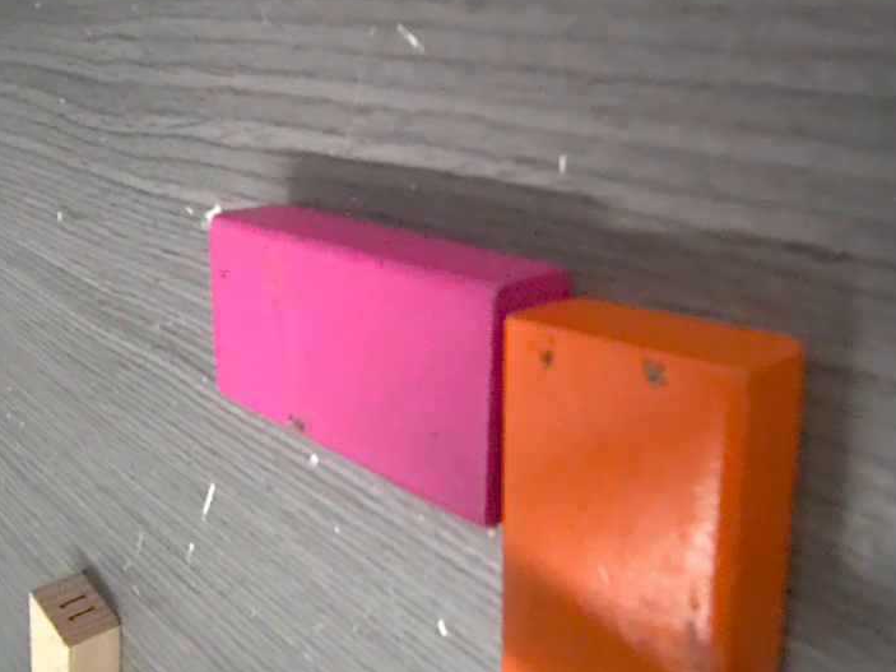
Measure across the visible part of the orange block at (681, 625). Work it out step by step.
Actual span ≈ 3.0 cm
Opposite edges: (504, 614), (781, 632)
Apparent span = √((781 - 504)² + (632 - 614)²) = 278 px
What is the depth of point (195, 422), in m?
0.179
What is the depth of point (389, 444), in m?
0.112
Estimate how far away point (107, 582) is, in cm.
22.8
